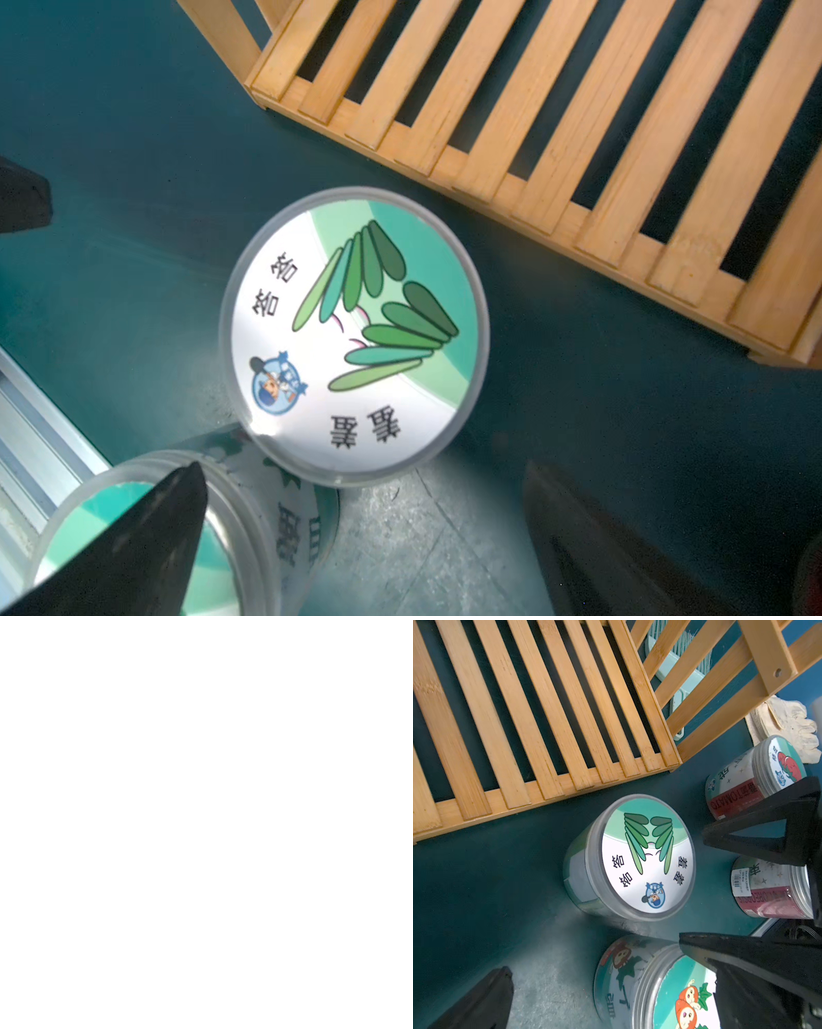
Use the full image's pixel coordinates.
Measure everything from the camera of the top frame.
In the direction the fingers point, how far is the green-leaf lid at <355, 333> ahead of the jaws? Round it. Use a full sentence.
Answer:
The approach depth from the fingertips to the green-leaf lid at <355, 333> is about 0.03 meters.
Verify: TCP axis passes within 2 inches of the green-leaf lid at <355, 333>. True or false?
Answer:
true
